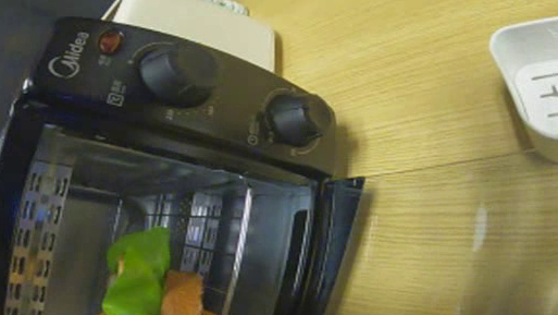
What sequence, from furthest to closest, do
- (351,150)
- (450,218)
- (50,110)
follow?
(351,150) > (450,218) > (50,110)

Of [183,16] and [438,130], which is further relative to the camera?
[183,16]

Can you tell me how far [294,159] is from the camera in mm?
197

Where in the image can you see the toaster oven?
(155, 160)

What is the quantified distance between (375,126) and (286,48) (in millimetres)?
132

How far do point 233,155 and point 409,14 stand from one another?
161mm

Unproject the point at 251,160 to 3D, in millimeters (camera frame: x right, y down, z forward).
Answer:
(-14, 2, 185)

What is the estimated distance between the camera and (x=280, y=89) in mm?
195

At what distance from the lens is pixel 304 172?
206 millimetres

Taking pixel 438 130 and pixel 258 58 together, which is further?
pixel 258 58

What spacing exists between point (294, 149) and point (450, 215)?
0.308ft

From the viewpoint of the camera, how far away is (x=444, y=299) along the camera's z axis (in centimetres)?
14.9

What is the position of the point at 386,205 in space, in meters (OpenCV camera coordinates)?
(0.063, 0.028, 0.195)

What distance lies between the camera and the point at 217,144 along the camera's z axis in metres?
0.17

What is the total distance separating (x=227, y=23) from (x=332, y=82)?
0.345 feet

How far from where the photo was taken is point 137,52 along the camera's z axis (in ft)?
0.46

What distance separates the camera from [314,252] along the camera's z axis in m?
0.20

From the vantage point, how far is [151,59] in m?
0.14
